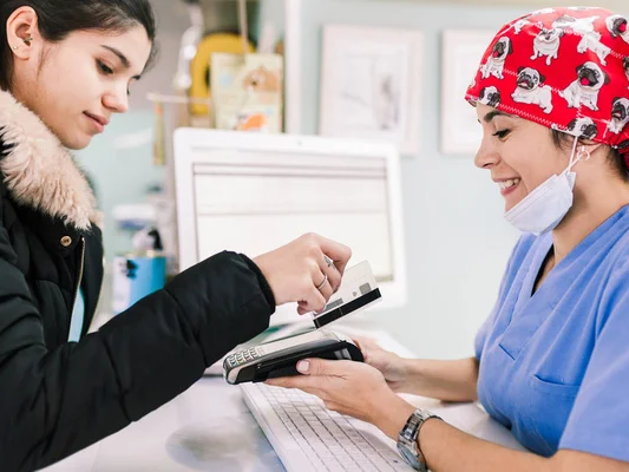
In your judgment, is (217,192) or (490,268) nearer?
(217,192)

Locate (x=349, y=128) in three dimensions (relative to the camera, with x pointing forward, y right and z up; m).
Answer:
(1.77, 0.11, 0.33)

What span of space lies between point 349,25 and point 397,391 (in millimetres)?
1149

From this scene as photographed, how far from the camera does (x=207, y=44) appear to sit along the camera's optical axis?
2.54m

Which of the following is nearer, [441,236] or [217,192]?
[217,192]

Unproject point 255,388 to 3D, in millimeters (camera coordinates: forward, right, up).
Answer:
(999, -102, -264)

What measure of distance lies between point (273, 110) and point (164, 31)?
2.72 metres

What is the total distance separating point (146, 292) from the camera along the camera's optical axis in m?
1.43

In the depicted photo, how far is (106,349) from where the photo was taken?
59cm

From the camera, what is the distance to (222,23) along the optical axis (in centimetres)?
317

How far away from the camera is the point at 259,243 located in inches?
49.4

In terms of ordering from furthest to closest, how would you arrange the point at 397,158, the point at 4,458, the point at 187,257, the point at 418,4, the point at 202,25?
the point at 202,25
the point at 418,4
the point at 397,158
the point at 187,257
the point at 4,458

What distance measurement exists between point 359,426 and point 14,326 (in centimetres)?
50

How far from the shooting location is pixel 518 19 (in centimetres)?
83

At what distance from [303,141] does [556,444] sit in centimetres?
82

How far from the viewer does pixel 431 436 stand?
2.46 feet

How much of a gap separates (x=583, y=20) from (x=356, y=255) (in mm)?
749

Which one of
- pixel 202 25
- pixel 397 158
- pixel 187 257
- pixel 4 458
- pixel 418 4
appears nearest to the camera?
pixel 4 458

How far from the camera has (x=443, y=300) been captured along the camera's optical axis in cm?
187

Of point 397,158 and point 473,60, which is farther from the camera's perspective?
point 473,60

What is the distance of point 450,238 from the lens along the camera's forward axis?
1.85 meters

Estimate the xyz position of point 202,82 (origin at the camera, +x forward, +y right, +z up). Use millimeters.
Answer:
(2298, -444, 611)

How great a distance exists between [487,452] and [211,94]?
1.25 metres
